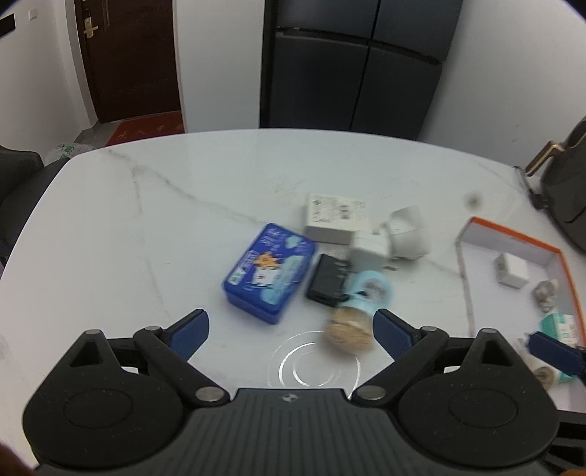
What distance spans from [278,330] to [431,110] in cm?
144.3

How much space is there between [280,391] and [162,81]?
84.72 inches

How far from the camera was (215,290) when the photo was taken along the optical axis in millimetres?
260

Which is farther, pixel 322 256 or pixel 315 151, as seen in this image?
pixel 315 151

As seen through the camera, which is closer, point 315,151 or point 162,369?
point 162,369

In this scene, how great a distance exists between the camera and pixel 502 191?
0.44 metres

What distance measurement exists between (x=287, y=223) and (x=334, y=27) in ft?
3.31

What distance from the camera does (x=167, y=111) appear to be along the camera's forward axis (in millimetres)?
1751

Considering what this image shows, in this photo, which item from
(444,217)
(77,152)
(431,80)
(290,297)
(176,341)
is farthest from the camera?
(77,152)

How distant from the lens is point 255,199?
1.109ft

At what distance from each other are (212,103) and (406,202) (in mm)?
995

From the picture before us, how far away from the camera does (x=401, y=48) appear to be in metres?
0.89

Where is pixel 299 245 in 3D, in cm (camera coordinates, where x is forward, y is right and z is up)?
(26.1, 0.6, 0.5)

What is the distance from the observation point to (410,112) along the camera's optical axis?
115.0 cm

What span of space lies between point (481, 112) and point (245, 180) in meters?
1.11

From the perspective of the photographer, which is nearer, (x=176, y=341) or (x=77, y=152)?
(x=176, y=341)

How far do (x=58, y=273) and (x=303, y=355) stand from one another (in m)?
0.30

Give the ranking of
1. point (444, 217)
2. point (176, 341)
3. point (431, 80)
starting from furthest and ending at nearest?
point (431, 80) > point (444, 217) > point (176, 341)

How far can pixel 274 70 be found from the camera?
3.124 ft

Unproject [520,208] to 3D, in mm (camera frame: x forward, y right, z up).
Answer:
(414, 467, 88)

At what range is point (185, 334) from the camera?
0.11 metres

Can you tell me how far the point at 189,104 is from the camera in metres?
1.00

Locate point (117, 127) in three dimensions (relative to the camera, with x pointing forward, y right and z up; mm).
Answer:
(1653, -1364, 957)
